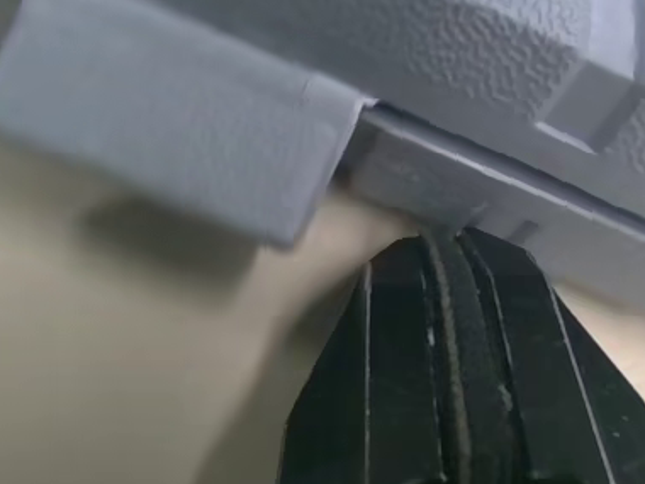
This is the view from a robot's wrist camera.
the spot at (571, 56) depth (from camera) = 6.9 centimetres
estimated depth of the spot at (579, 73) = 7.0 centimetres
the spot at (579, 73) ↔ the spot at (571, 56) distance = 0.3 centimetres
sensor-to-spot at (404, 51) distance = 7.3 centimetres
the spot at (190, 457) camera distance = 8.6 centimetres
